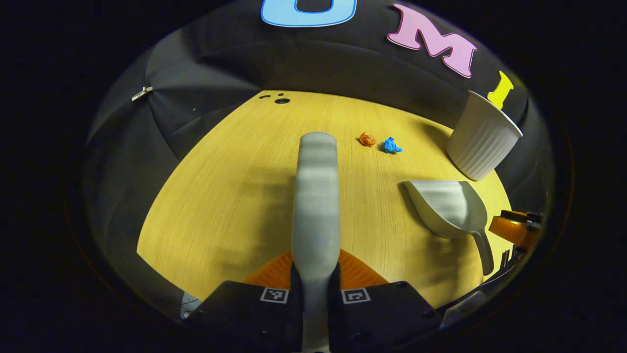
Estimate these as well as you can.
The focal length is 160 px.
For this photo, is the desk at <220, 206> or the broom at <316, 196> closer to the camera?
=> broom
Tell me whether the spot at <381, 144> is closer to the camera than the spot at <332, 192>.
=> No.
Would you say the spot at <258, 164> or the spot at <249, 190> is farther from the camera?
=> spot at <258, 164>
